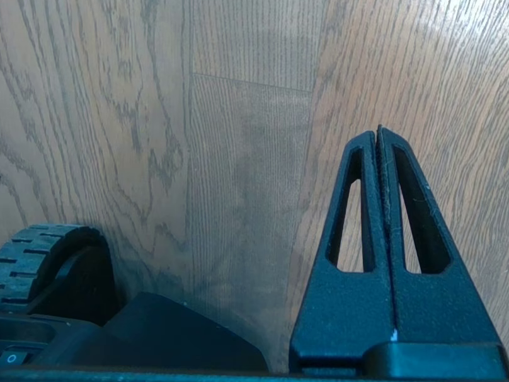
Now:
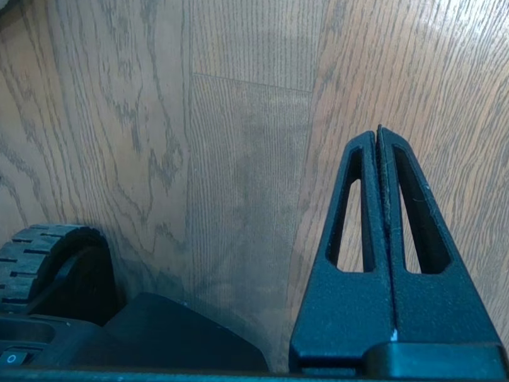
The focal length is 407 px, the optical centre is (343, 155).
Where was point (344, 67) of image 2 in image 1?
[344, 67]
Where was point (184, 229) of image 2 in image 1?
[184, 229]
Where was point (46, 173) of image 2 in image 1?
[46, 173]
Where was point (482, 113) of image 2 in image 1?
[481, 113]
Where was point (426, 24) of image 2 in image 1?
[426, 25]
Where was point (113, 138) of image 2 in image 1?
[112, 137]
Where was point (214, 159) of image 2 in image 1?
[214, 158]
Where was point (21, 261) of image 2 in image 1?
[20, 261]
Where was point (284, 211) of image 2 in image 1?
[284, 211]
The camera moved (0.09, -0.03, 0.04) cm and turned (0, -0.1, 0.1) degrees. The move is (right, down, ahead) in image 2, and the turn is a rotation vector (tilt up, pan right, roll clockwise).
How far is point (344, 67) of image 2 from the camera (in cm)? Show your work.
Same point in image 1: (344, 67)
Lens distortion: small
Corrected for the turn = (344, 67) rotated by (0, 0.1, -0.1) degrees = (345, 67)
Disparity in x = 345 - 344 = 1 px, too small to triangulate
Estimated depth ≈ 41.0 cm
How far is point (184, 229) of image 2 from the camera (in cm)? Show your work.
Same point in image 1: (184, 229)
Lens distortion: small
Corrected for the turn = (184, 229) rotated by (0, 0.1, -0.1) degrees = (185, 229)
Disparity in x = 185 - 184 = 1 px, too small to triangulate
Estimated depth ≈ 48.7 cm
